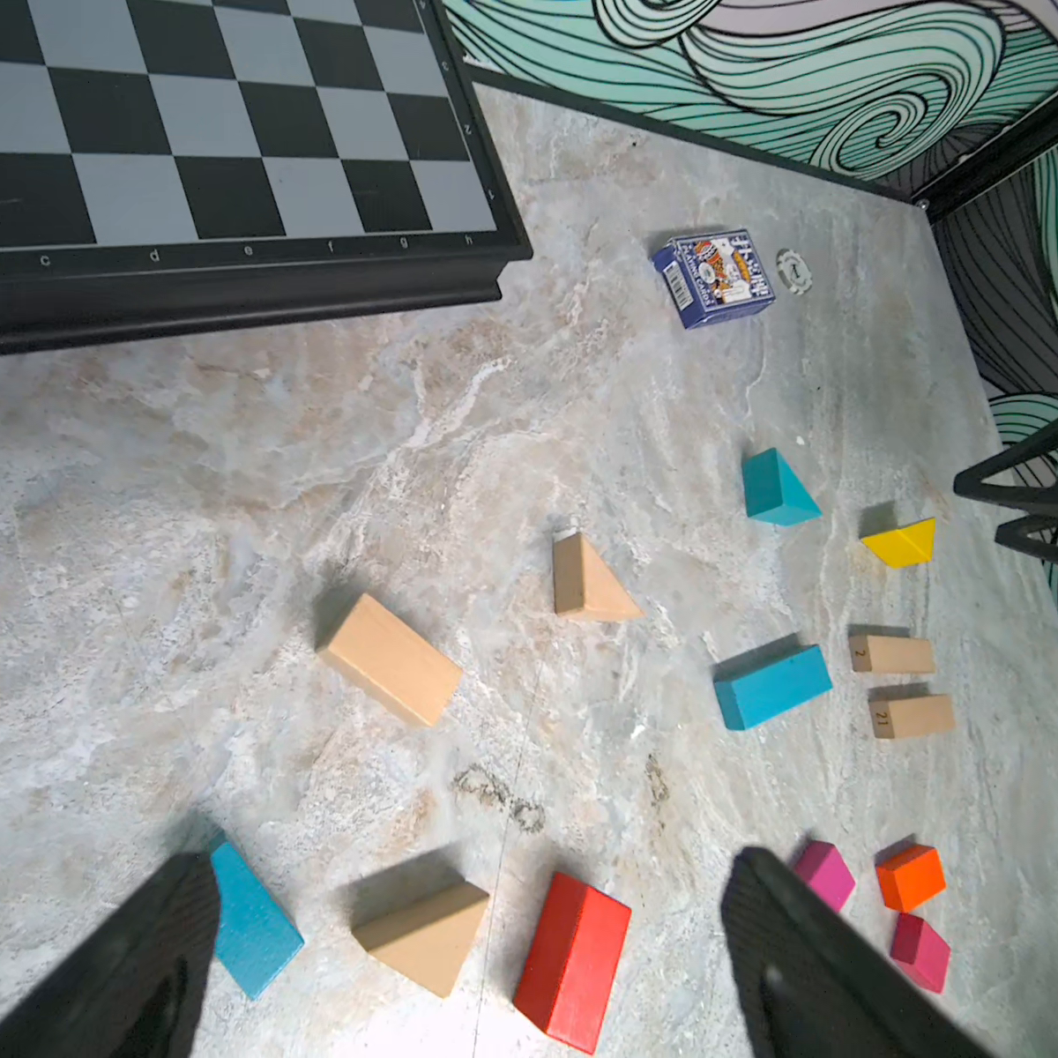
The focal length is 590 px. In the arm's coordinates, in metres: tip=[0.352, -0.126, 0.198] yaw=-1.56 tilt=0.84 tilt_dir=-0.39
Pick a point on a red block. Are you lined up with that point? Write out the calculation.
Red block: pixel (562, 994)
Spot straight below the gripper: (297, 780)
Error right in the picture ≈ 0.117 m
Error up in the picture ≈ -0.085 m
Picture right, in the arm's axes = (cos(yaw), sin(yaw)) = (cos(-1.56), sin(-1.56)) = (0.011, -1.000)
Picture up, in the arm's axes = (-sin(yaw), cos(yaw)) = (1.000, 0.011)
Move = error right × picture right + error up × picture up = 0.117 × (0.011, -1.000) + (-0.085) × (1.000, 0.011) = (-0.084, -0.118) m
New position = tip + move = (0.352, -0.126) + (-0.084, -0.118) = (0.268, -0.244) m
Length of the move = √((-0.084)² + (-0.118)²) = 0.145 m
Lined up (within 0.02 m)? 0.145 ≥ 0.02, so no
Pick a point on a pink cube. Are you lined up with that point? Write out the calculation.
Pink cube: pixel (821, 865)
Spot straight below the gripper: (297, 780)
Error right in the picture ≈ 0.310 m
Error up in the picture ≈ -0.056 m
Picture right, in the arm's axes = (cos(yaw), sin(yaw)) = (cos(-1.56), sin(-1.56)) = (0.011, -1.000)
Picture up, in the arm's axes = (-sin(yaw), cos(yaw)) = (1.000, 0.011)
Move = error right × picture right + error up × picture up = 0.310 × (0.011, -1.000) + (-0.056) × (1.000, 0.011) = (-0.053, -0.311) m
New position = tip + move = (0.352, -0.126) + (-0.053, -0.311) = (0.299, -0.437) m
Length of the move = √((-0.053)² + (-0.311)²) = 0.315 m
Lined up (within 0.02 m)? 0.315 ≥ 0.02, so no
